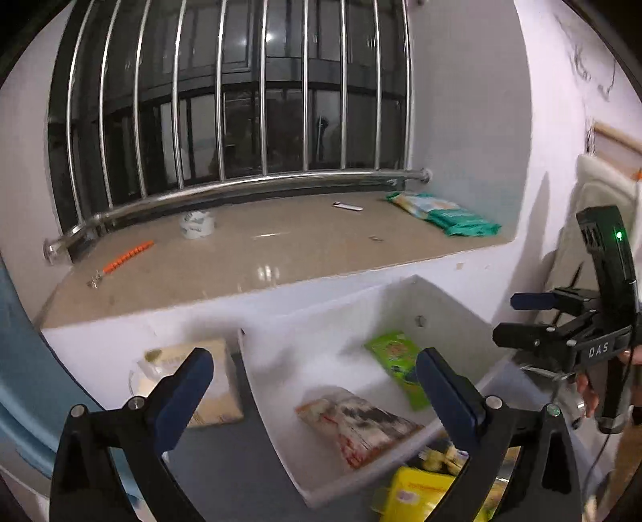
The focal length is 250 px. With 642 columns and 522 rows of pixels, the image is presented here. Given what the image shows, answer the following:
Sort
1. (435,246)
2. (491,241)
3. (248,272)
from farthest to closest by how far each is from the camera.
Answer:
(491,241)
(435,246)
(248,272)

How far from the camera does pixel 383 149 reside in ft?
2.73

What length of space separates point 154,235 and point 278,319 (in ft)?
1.62

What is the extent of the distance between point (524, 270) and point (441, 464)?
81.5cm

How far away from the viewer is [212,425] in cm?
26.9

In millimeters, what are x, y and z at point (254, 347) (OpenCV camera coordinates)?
(-77, 86, 292)

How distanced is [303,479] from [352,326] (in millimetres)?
225

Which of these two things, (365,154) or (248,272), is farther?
(365,154)

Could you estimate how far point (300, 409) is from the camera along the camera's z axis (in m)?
0.29

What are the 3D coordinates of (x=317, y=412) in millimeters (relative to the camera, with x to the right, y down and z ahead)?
(2, 161, 264)

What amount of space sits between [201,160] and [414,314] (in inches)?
27.17

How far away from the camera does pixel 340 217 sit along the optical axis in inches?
24.58

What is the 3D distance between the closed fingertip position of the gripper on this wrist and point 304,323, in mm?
184

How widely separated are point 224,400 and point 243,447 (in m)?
0.07

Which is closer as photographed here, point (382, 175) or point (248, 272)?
point (248, 272)

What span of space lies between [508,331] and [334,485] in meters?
0.17

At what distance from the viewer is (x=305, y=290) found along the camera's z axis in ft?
1.22

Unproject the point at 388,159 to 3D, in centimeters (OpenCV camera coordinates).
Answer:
(28.1, -46.2, 85.9)

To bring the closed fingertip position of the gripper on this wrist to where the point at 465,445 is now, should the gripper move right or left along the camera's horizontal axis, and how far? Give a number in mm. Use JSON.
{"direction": "right", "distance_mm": 50}

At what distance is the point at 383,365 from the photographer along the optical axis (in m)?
0.36

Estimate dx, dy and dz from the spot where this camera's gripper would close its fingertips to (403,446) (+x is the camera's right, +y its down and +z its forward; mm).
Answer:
(68, 97, 21)

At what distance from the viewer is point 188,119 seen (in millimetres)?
541

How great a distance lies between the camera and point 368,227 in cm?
56.1

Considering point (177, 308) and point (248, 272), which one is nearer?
point (177, 308)

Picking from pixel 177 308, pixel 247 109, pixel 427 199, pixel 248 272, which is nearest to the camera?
pixel 177 308

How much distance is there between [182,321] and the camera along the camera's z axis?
0.32 metres

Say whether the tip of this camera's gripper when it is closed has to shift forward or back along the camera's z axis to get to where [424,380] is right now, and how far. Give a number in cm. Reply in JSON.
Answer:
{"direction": "back", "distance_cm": 3.6}
